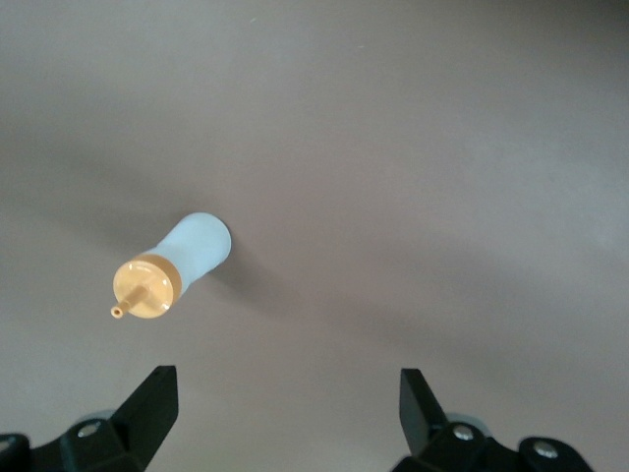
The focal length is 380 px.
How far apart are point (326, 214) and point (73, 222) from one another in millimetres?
317

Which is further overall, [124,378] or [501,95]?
[124,378]

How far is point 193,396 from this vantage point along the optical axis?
527mm

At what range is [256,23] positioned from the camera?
399mm

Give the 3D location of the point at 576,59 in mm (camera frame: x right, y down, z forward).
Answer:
(268, -184, 389)

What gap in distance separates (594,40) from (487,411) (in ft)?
1.483

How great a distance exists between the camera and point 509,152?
16.42 inches

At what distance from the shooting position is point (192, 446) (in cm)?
55.0

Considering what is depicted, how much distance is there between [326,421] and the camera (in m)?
0.523

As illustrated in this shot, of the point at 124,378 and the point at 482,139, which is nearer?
the point at 482,139

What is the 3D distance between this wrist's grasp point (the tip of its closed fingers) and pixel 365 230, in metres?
0.302

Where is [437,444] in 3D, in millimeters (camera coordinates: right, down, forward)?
(32, 55, 100)

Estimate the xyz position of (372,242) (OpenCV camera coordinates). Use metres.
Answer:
(0.066, 0.005, 0.453)

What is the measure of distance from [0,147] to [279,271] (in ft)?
1.201

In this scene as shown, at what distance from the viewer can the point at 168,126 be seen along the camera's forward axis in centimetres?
43.3

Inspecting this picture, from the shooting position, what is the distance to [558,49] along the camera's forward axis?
15.27 inches

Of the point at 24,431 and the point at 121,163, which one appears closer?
the point at 121,163

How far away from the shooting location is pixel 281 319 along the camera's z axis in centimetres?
48.7

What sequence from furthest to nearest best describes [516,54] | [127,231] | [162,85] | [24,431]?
[24,431] → [127,231] → [162,85] → [516,54]

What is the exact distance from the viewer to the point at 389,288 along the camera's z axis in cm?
46.7

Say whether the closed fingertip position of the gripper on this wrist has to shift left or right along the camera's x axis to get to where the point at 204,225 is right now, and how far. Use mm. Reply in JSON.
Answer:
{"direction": "left", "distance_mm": 114}

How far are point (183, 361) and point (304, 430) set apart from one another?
0.193m

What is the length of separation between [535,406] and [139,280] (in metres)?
0.509

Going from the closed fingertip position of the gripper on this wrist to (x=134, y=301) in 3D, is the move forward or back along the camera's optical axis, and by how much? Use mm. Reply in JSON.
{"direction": "forward", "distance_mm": 143}

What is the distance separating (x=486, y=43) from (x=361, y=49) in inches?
5.11

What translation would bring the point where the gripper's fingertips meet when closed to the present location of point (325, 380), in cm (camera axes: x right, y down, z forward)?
(2.2, 13.0, 34.2)

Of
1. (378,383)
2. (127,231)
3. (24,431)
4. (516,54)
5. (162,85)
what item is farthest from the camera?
(24,431)
